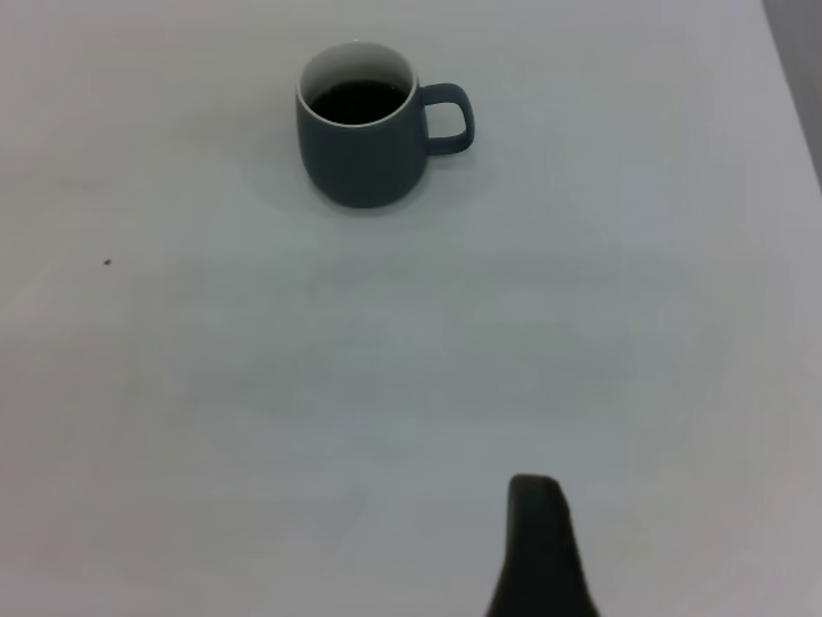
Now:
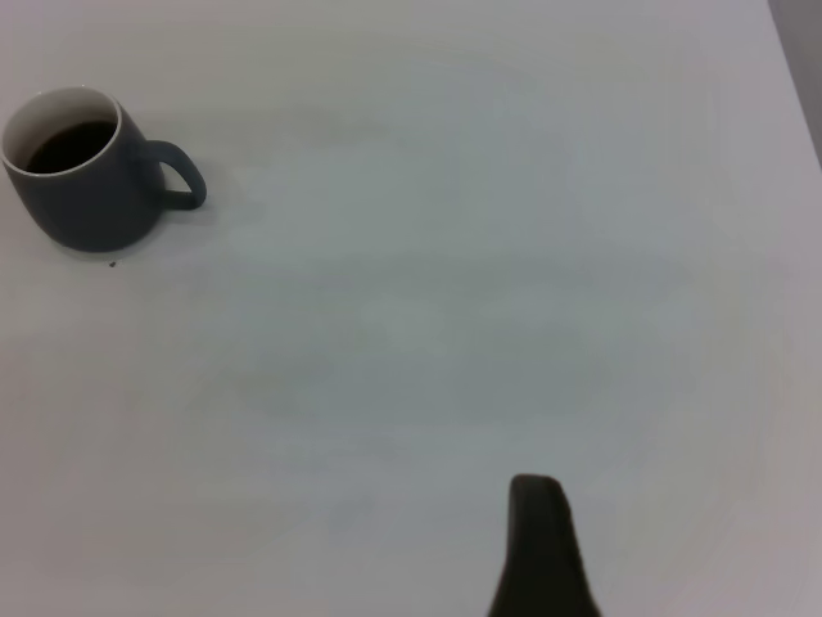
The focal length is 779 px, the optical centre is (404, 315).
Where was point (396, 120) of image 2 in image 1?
hidden
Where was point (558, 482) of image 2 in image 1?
[556, 482]
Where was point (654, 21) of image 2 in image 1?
[652, 24]
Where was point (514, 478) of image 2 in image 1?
[513, 479]
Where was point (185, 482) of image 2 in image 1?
[179, 482]
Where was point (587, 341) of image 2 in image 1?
[582, 343]
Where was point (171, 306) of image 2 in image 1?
[167, 306]
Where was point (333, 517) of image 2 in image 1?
[327, 518]
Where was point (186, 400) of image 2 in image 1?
[182, 400]
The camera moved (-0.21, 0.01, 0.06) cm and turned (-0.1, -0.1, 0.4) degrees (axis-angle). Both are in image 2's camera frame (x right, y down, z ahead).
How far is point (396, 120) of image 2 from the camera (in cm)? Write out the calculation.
In image 1: hidden, so can't triangulate
Estimated depth ≈ 62.4 cm
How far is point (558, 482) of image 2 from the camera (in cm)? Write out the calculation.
In image 1: (556, 482)
Lens distortion: small
Corrected for the turn = (556, 482) rotated by (0.1, 0.1, -0.4) degrees = (559, 480)
Parallax in y = 480 - 482 = -2 px, too small to triangulate
Estimated depth ≈ 47.5 cm
